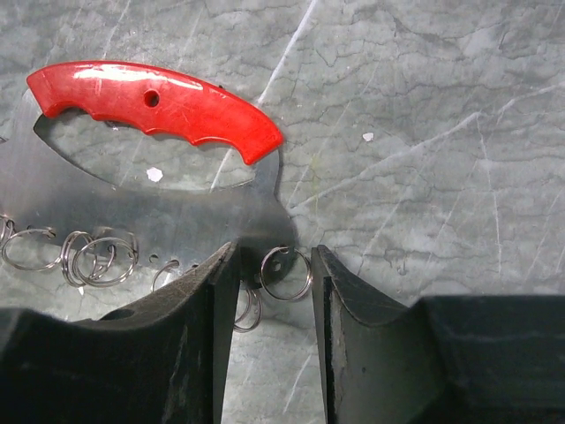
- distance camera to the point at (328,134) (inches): 5.9
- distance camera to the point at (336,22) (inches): 5.8
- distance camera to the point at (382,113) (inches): 5.8
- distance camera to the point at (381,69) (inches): 5.8
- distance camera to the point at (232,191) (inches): 6.0
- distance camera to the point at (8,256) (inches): 6.7
